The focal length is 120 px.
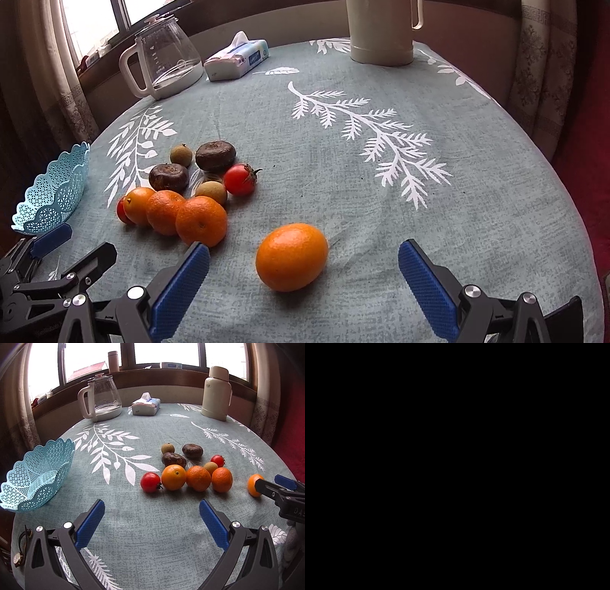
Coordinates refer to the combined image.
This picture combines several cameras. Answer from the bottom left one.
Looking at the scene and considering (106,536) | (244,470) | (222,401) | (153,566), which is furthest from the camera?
(222,401)

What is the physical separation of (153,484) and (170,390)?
26.37 inches

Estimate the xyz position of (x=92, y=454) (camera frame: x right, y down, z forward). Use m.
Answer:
(-0.138, -0.030, 0.249)

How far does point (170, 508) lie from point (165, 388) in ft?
2.278

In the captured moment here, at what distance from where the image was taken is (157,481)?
16.1 cm

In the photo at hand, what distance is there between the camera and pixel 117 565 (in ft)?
0.308

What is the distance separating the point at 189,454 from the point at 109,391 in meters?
0.418

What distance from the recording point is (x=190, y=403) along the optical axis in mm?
651

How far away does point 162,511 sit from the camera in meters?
0.144

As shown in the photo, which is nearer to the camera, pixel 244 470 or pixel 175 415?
pixel 244 470

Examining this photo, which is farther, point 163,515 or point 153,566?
point 163,515

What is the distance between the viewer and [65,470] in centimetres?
14.3

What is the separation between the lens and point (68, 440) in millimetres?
211

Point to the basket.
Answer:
[36, 474]

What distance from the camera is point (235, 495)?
5.99 inches

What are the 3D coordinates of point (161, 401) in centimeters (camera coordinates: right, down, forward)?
(6.3, -41.0, 63.8)

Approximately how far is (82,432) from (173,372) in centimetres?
60.6

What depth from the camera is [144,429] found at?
32.1 centimetres
